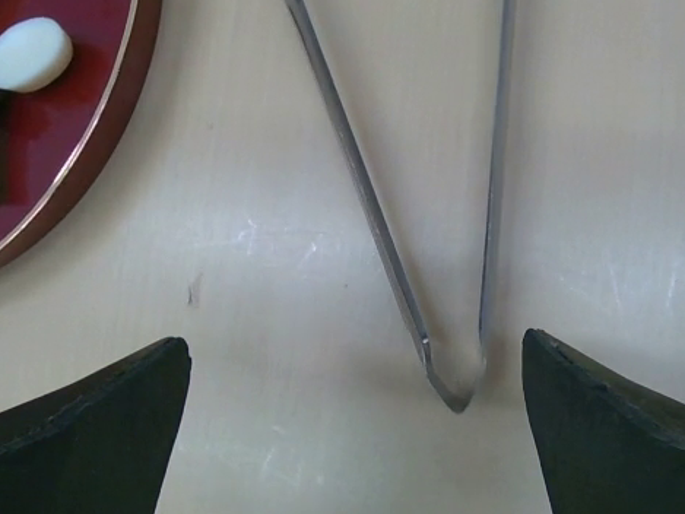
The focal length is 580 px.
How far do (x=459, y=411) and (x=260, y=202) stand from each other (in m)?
0.11

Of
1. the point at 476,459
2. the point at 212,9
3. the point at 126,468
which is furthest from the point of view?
the point at 212,9

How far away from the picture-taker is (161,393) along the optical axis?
0.431ft

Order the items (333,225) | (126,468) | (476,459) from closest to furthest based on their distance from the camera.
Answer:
(126,468), (476,459), (333,225)

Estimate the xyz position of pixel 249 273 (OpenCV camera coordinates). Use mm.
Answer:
(-37, 7, 235)

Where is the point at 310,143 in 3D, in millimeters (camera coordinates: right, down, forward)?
(-12, -45, 232)

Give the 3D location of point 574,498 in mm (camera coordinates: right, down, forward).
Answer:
(44, 46, 106)

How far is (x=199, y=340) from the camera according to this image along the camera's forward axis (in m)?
0.24

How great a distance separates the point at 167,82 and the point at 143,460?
0.18 metres

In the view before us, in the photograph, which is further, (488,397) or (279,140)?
(279,140)

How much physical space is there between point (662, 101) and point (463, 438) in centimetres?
13.7

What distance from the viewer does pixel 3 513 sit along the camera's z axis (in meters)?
0.08

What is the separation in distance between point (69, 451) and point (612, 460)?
0.09 metres

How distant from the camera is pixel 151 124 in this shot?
0.833 feet

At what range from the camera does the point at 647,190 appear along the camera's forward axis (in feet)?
0.63

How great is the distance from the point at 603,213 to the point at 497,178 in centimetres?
3.9

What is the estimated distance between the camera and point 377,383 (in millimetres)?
216

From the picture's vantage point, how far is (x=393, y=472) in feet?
0.70

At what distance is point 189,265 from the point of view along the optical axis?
0.24 m

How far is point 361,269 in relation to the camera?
22.2 cm

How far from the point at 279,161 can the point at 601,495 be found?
0.18 metres

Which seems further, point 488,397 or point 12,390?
point 12,390
